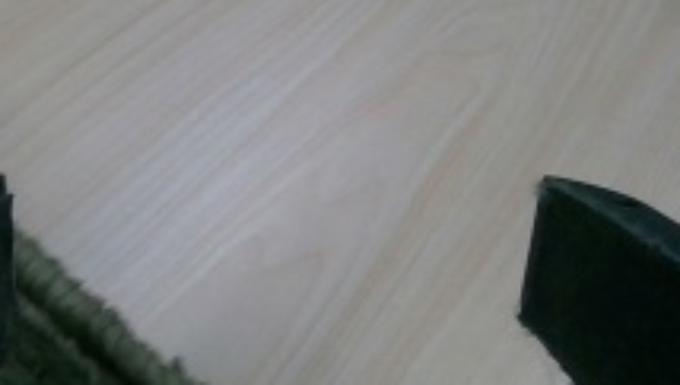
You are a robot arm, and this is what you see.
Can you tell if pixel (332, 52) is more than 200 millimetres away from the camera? Yes.
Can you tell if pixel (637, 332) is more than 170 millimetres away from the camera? No.
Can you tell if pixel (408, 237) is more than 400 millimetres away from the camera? No.
